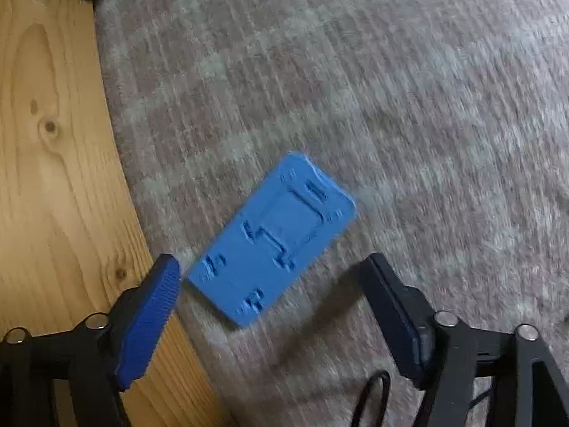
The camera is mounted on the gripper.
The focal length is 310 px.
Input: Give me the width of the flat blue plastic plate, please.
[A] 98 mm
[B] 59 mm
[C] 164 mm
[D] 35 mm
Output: D
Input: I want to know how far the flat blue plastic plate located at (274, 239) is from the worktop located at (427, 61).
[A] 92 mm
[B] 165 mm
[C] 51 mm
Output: A
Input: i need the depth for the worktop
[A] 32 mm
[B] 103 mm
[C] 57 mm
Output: B
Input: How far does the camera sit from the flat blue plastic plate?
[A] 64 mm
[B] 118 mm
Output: B
